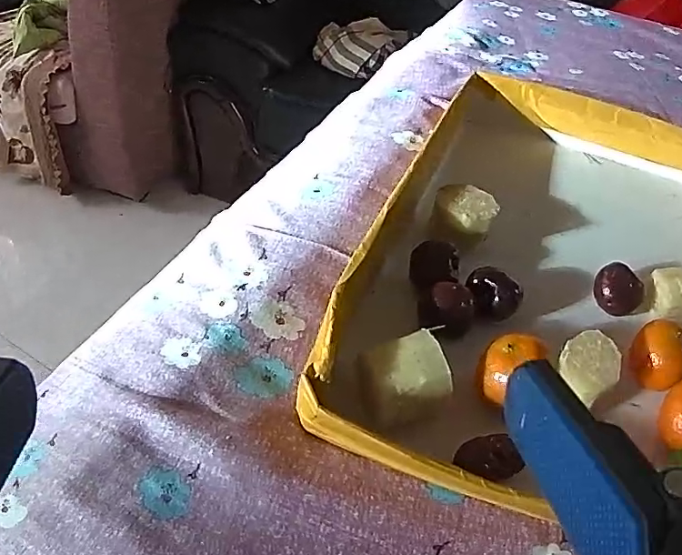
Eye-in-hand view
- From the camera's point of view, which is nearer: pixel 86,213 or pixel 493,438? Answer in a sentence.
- Of pixel 86,213 and pixel 493,438, nearest the camera position is pixel 493,438.
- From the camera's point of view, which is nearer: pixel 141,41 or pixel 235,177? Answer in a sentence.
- Of pixel 141,41 and pixel 235,177, nearest the camera position is pixel 141,41.
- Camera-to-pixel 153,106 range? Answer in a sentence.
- Looking through the camera, pixel 153,106 is about 136 cm away.
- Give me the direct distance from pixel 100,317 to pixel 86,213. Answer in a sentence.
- A string stretched from pixel 100,317 to pixel 86,213 would measure 43 cm.
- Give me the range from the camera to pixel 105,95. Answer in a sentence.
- The picture puts pixel 105,95 at a depth of 127 cm.
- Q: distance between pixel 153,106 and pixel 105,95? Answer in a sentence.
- The distance of pixel 153,106 from pixel 105,95 is about 14 cm.
